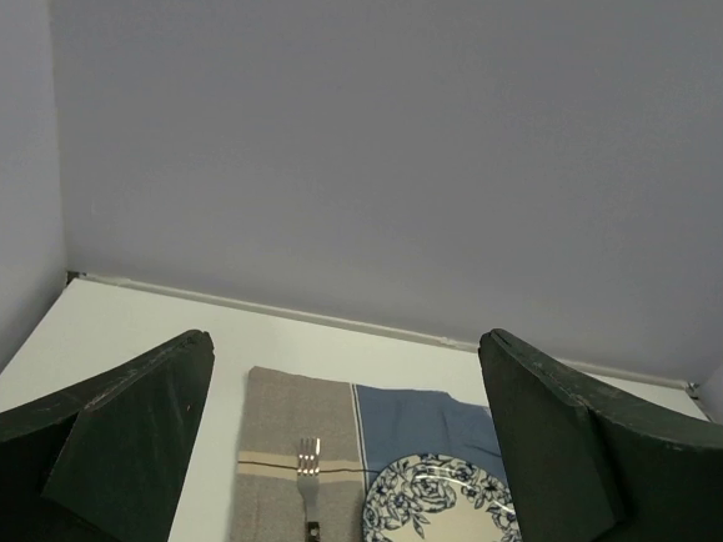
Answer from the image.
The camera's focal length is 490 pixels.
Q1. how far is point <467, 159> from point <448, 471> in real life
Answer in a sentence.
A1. The distance separating point <448, 471> and point <467, 159> is roughly 41.3 cm.

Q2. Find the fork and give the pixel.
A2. <309, 478>

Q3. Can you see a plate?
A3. yes

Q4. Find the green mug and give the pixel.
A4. No green mug in view, so I can't say.

